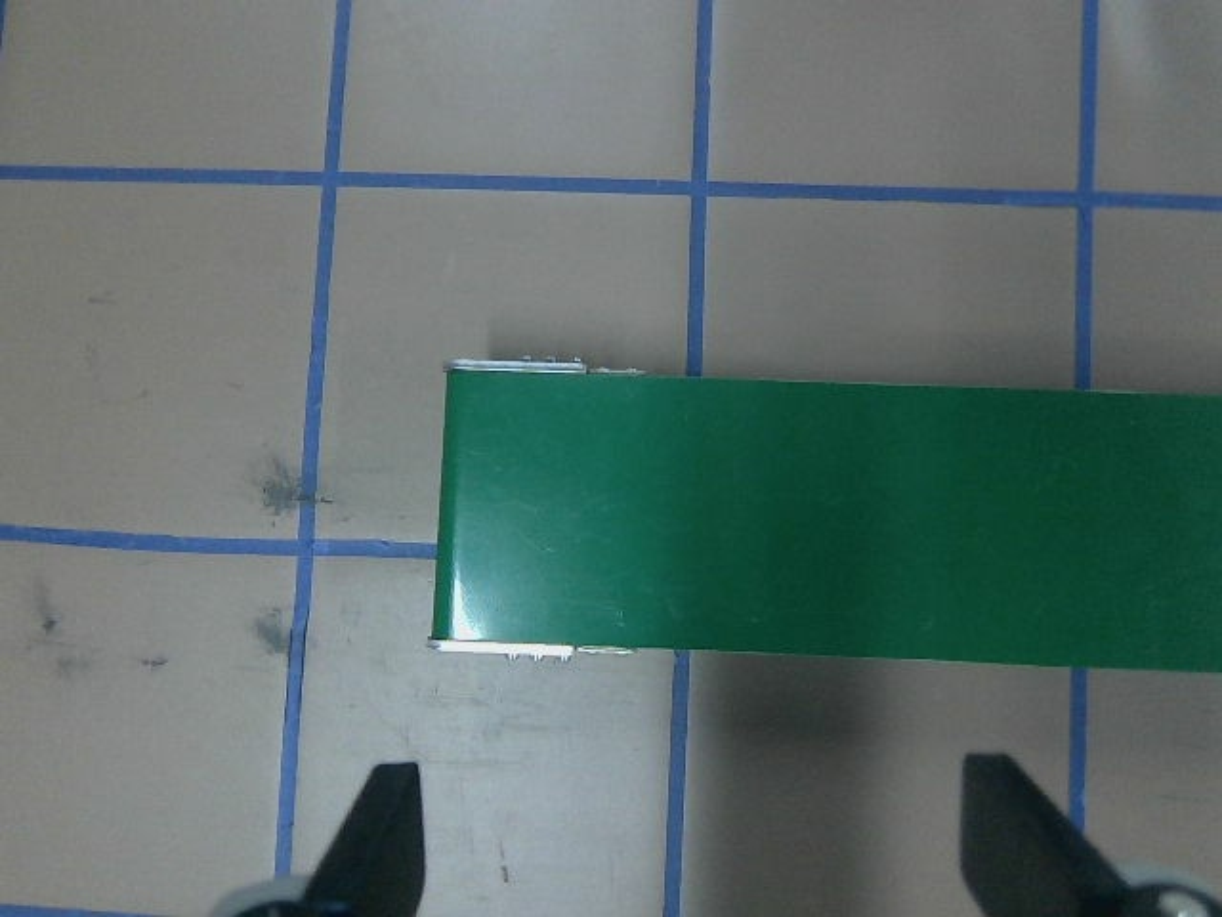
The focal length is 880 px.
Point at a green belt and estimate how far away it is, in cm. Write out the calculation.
Position in the image: (625, 511)
Edge pixels: (826, 655), (834, 384)
Apparent size = √((834 - 826)² + (655 - 384)²) = 271 px
True size ≈ 14.9 cm
Depth = focal length × true size / apparent size = 880 × 14.9 / 271 = 48.4 cm
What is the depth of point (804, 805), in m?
0.543
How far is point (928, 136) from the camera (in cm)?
57.4
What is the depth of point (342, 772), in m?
0.555
